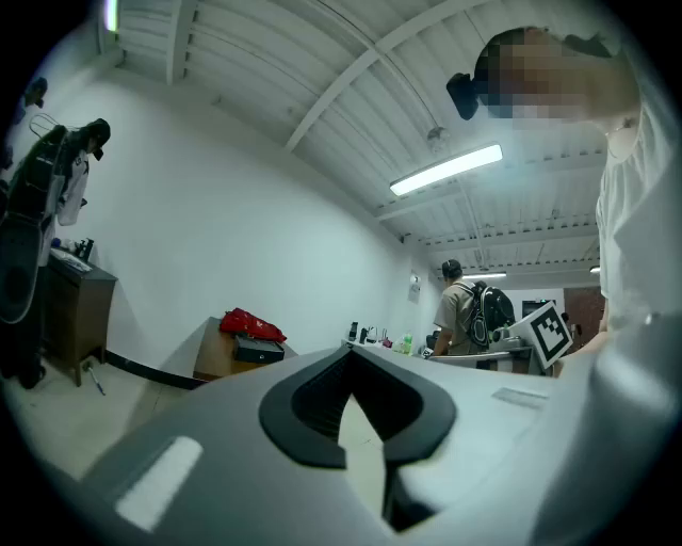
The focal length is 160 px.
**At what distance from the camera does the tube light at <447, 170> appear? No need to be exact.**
1.22 metres

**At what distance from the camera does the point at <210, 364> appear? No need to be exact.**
0.48 metres

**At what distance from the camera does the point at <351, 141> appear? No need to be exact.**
1.55 metres

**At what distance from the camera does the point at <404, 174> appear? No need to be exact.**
1.82 metres

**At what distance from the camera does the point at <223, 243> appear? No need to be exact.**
1.22 metres

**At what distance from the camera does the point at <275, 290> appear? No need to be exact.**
1.53 metres

